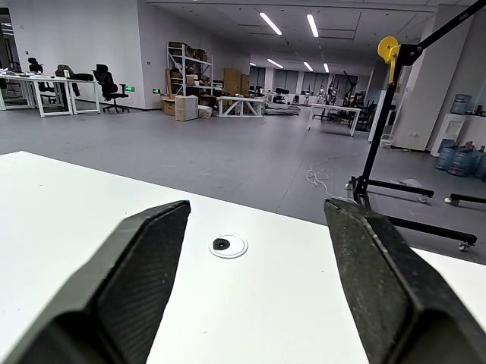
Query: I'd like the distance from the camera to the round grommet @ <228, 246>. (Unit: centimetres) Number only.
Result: 35.9
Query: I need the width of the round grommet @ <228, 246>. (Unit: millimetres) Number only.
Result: 59
